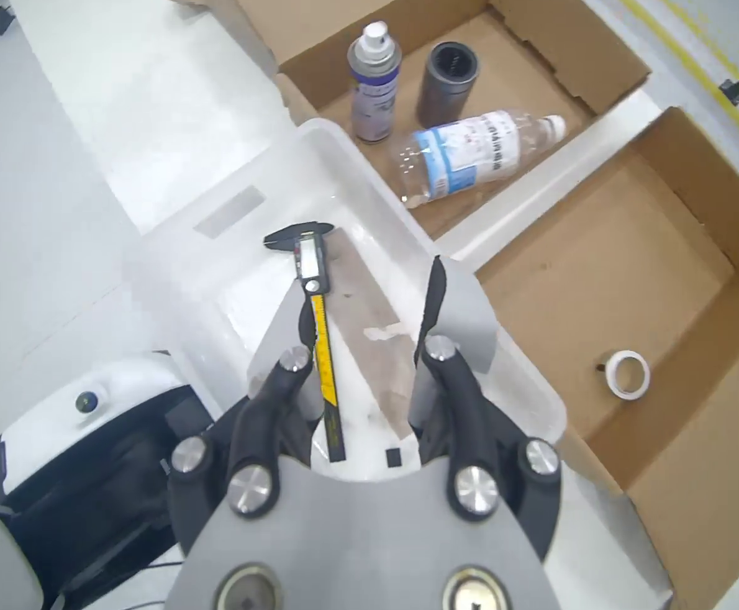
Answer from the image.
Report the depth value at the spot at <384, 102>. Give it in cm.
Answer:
The depth at the spot at <384, 102> is 26.0 centimetres.
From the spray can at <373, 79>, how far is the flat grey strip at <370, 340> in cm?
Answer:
Straight-line distance, the spray can at <373, 79> to the flat grey strip at <370, 340>: 23.3 centimetres.
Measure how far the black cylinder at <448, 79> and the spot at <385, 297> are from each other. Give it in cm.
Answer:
The segment joining the black cylinder at <448, 79> and the spot at <385, 297> has a length of 21.2 centimetres.
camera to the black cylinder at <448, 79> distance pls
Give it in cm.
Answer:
From where the picture was taken, the black cylinder at <448, 79> is about 25.5 centimetres away.
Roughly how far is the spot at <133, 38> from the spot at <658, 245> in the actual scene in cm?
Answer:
The spot at <133, 38> and the spot at <658, 245> sit about 69.0 centimetres from each other.
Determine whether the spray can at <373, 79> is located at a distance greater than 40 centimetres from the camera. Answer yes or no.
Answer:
No
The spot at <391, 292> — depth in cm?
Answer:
Measured from the camera, the spot at <391, 292> is 30.7 centimetres away.
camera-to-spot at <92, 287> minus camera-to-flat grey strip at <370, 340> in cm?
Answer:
Depth-wise, the spot at <92, 287> exceeds the flat grey strip at <370, 340> by 70.9 centimetres.
